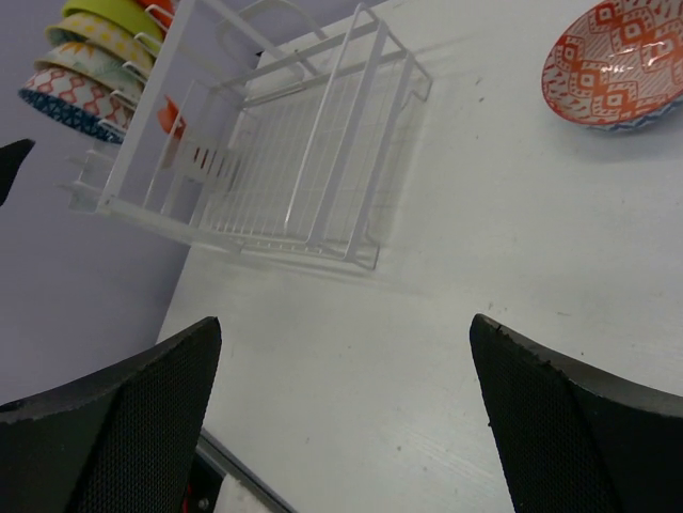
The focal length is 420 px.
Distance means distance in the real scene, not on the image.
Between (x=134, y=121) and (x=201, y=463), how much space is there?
0.450 metres

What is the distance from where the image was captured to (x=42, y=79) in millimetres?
441

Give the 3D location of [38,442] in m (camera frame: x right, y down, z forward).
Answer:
(-0.046, 0.026, 0.061)

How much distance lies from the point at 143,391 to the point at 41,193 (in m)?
0.766

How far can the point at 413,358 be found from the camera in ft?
1.372

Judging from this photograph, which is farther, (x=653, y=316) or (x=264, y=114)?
(x=264, y=114)

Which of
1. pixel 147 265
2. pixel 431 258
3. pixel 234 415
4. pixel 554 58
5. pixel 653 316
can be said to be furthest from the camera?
pixel 147 265

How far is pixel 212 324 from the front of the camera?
0.459ft

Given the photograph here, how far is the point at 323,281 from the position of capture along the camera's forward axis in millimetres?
539

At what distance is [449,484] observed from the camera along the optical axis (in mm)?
357

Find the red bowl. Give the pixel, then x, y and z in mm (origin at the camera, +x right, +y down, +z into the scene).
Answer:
(614, 64), at (227, -171, 357)

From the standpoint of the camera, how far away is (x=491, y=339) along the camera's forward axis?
0.413 feet

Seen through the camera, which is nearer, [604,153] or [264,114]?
[604,153]

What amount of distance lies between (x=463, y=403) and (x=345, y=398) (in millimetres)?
140

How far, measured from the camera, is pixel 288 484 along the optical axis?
475 millimetres

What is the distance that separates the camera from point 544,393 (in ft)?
0.302

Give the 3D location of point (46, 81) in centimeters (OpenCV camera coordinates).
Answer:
(-32.2, -19.2, 44.0)

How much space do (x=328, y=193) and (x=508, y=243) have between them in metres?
0.180
